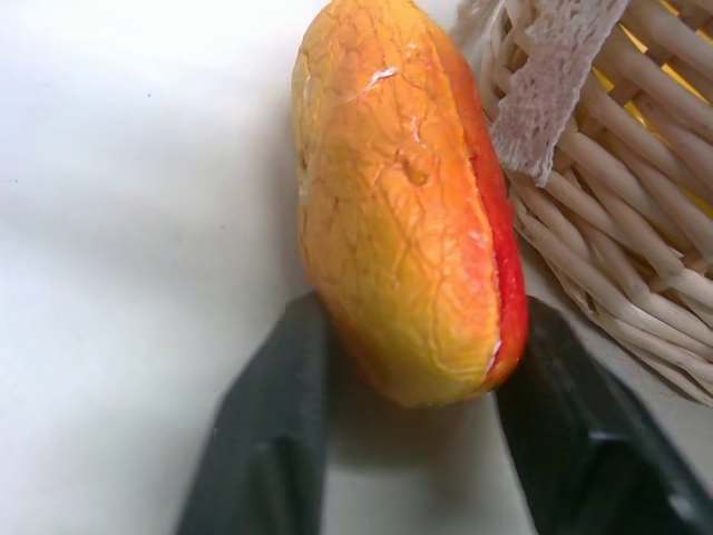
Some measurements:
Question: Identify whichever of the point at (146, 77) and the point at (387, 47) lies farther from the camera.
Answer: the point at (146, 77)

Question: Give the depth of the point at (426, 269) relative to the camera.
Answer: approx. 6.6 cm

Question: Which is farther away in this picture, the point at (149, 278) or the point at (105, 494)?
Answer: the point at (149, 278)

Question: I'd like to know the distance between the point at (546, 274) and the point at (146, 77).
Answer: approx. 13.2 cm

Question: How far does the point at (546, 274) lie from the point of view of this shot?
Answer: approx. 12.4 cm

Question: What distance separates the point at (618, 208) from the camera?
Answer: approx. 9.4 cm

